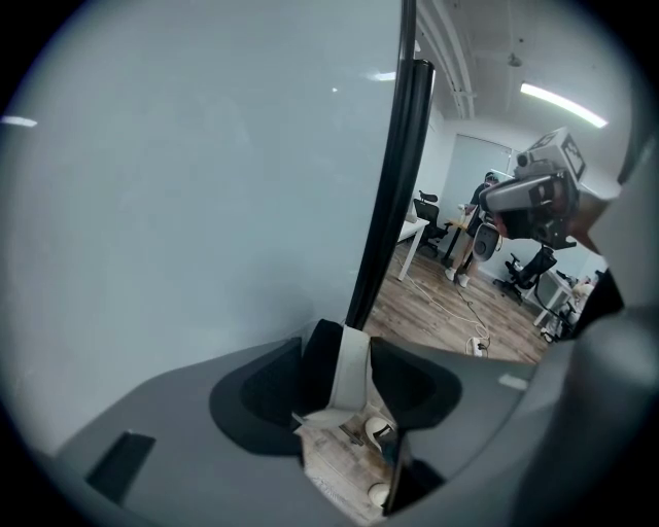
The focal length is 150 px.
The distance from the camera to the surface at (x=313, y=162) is sixty-three millimetres.
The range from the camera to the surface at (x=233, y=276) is sixty-two millimetres.
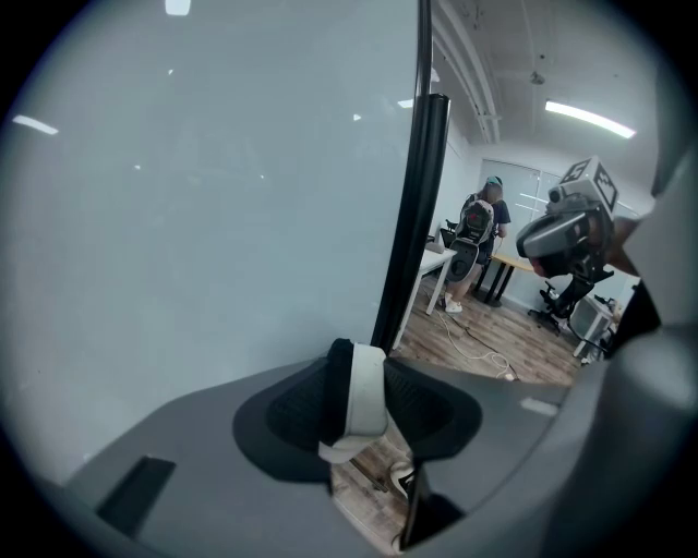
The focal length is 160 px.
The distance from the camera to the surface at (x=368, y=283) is one hundred thirty-two millimetres.
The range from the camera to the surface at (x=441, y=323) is one thousand six hundred eleven millimetres.
